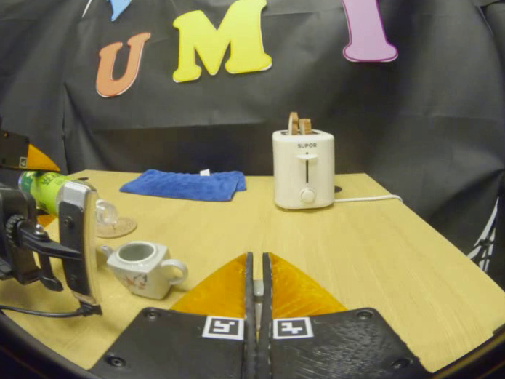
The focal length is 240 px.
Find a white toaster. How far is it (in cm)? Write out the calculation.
Position in the image: (304, 178)
Edges: (273, 170), (333, 168)
Span in pixels = sqrt((333 - 273)^2 + (170 - 168)^2) = 60 px
Real span: about 12.0 cm
Distance = focal length * real span / span in pixels = 240 * 12.0 / 60 = 48.0 cm
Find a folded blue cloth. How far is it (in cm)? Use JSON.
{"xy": [183, 184], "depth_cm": 64.1}
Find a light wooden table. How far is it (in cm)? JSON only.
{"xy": [376, 263], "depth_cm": 26.1}
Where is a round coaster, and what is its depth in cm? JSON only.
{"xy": [119, 225], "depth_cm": 39.3}
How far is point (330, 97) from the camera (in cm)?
63.1
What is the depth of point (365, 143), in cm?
65.5
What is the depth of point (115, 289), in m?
0.215
